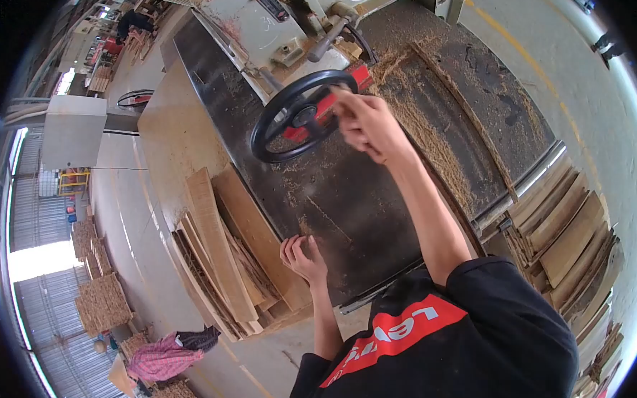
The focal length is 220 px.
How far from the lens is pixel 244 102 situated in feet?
2.172

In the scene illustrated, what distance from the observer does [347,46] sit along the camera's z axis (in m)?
0.481

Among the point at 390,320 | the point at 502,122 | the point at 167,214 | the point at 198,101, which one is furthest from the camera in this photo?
the point at 167,214

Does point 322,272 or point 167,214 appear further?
point 167,214

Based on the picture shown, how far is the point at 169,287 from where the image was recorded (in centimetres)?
229.1

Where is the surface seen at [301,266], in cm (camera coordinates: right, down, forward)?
(-4.5, 17.4, 54.9)

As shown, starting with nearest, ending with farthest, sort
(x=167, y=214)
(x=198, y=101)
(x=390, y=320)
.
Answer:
(x=390, y=320)
(x=198, y=101)
(x=167, y=214)

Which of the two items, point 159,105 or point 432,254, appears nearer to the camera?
point 432,254

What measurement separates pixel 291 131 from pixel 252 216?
1.000 feet

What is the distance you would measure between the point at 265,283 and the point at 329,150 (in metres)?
0.446

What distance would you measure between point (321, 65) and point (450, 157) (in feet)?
1.227

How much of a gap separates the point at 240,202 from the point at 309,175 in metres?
0.252

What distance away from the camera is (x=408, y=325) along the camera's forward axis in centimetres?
24.1

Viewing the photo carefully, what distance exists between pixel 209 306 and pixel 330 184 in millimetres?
669

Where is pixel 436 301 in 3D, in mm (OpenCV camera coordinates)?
(167, 143, 255)

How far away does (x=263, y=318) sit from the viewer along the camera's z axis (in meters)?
0.643

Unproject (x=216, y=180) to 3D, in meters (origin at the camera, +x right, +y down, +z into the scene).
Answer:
(-0.372, -0.073, 0.744)

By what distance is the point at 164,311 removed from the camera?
230.0cm

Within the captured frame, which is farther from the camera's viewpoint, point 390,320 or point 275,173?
point 275,173

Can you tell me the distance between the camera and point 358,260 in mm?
566

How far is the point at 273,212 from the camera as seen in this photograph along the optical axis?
64.5 cm

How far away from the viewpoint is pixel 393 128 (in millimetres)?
277

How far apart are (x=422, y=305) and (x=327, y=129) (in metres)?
0.385
